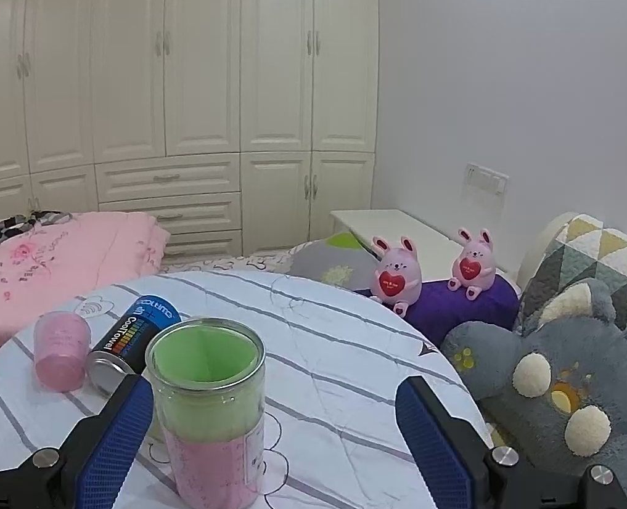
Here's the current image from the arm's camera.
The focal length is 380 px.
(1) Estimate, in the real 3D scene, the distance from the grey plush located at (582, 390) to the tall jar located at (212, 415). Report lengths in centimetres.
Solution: 68.9 centimetres.
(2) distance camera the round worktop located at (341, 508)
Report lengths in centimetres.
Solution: 23.1 centimetres.
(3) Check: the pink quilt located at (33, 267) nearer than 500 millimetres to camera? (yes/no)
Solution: No.
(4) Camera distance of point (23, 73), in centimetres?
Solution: 139.2 centimetres.
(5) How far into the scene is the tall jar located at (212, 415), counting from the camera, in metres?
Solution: 0.183 metres.
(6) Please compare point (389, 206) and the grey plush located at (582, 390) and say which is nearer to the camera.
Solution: The grey plush located at (582, 390).
